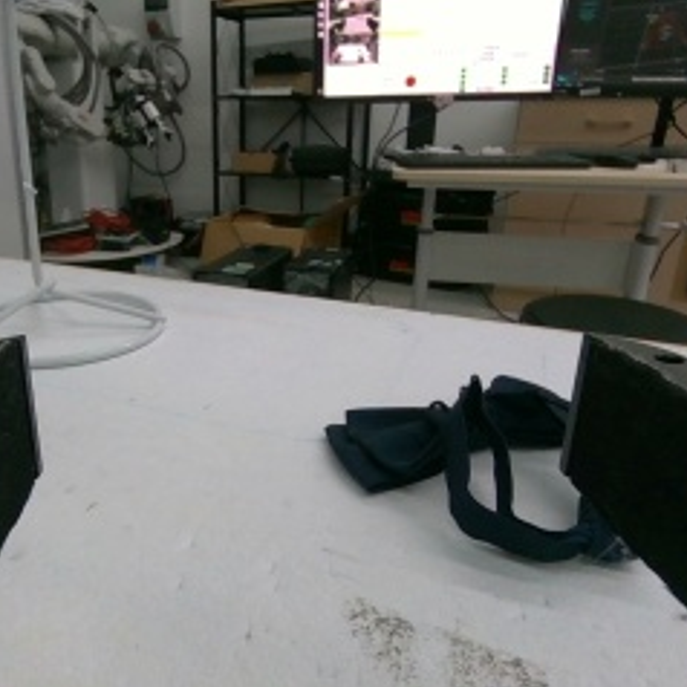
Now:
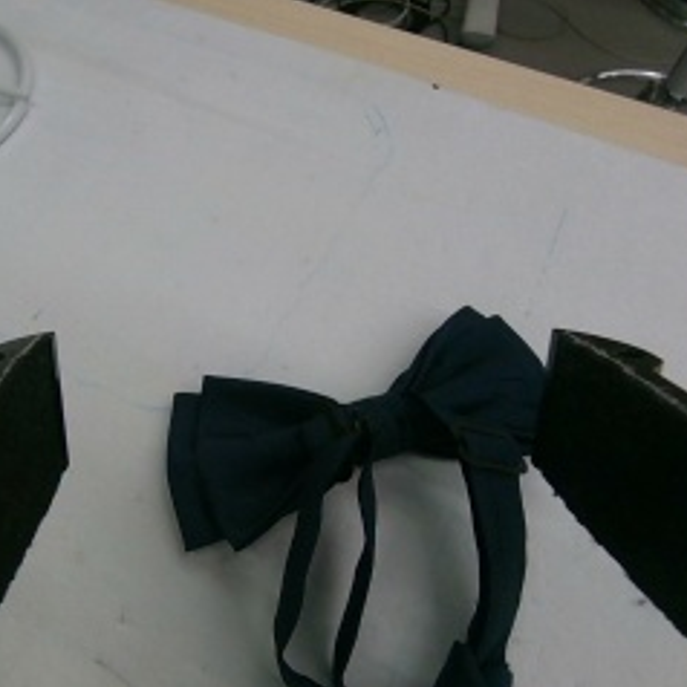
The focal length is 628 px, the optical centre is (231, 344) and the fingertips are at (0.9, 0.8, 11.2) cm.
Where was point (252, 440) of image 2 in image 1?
[395, 427]
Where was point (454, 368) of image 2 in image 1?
[503, 405]
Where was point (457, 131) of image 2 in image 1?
[458, 329]
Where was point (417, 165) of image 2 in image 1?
[439, 342]
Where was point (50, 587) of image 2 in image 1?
[272, 518]
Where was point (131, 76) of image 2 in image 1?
[230, 315]
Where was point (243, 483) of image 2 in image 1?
[397, 449]
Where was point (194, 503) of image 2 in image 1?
[367, 464]
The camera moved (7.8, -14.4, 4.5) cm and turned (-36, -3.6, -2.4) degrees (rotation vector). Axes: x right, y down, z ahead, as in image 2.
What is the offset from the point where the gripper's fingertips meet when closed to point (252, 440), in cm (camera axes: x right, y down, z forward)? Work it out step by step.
In image 1: (395, 427)
Lens distortion: small
Corrected for the turn = (395, 427) rotated by (36, 3.6, 2.4) degrees = (468, 10)
Shift in y = 10 - 440 = -430 px
Pixels from centre = 10 - 344 = -334 px
Depth = (focal length · move down - pixels from centre · move ahead) / shift = (628 · (-14.4) - (-334) · 4.5) / (-430) = (-9043.2 - (-1503)) / (-430) = -7540.2 / (-430) = 17.5 cm
Right of the camera = (x - centre x) · depth / focal length = (252 - 231) · 17.5 / 628 = 0.6 cm
Down from the camera = (y - centre y) · depth / focal length = (440 - 344) · 17.5 / 628 = 2.7 cm
From the fingertips = (right, down, depth) - fingertips = (0.6, 2.7, 17.5) - (0.9, 0.8, 11.2) = (-0.3, 1.9, 6.3) cm
Between the fingers? no
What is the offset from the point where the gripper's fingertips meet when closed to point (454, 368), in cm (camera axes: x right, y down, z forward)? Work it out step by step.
In image 1: (503, 405)
Lens distortion: small
Corrected for the turn = (503, 405) rotated by (36, 3.6, 2.4) degrees = (604, -15)
Shift in y = -15 - 368 = -383 px
Pixels from centre = -15 - 344 = -359 px
Depth = (focal length · move down - pixels from centre · move ahead) / shift = (628 · (-14.4) - (-359) · 4.5) / (-383) = (-9043.2 - (-1615.5)) / (-383) = -7427.7 / (-383) = 19.4 cm
Right of the camera = (x - centre x) · depth / focal length = (454 - 231) · 19.4 / 628 = 6.9 cm
Down from the camera = (y - centre y) · depth / focal length = (368 - 344) · 19.4 / 628 = 0.7 cm
From the fingertips = (right, down, depth) - fingertips = (6.9, 0.7, 19.4) - (0.9, 0.8, 11.2) = (6.0, -0.1, 8.2) cm
Between the fingers? no
